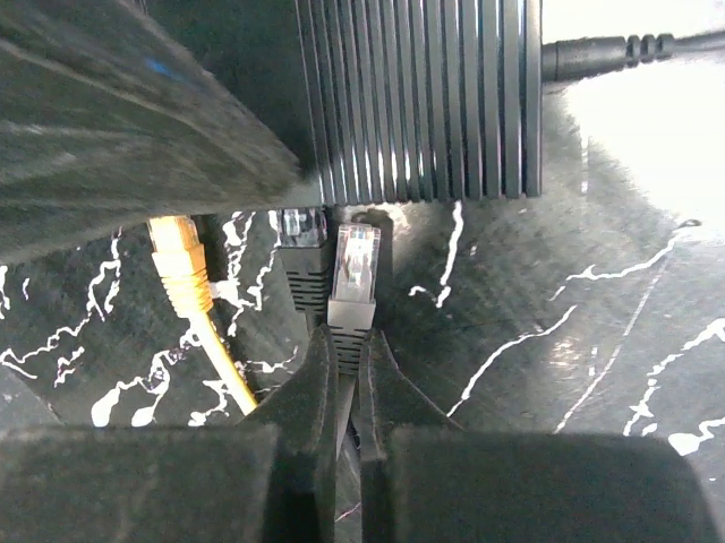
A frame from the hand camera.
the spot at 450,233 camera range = 14.0 centimeters
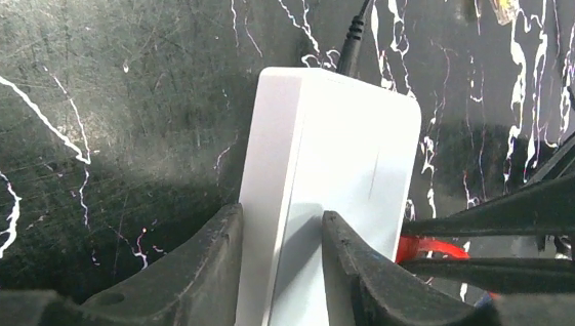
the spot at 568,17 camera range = 35.0 centimeters
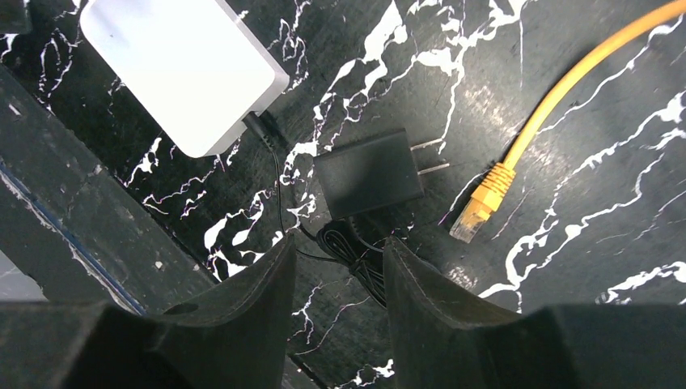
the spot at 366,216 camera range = 20.3 centimeters
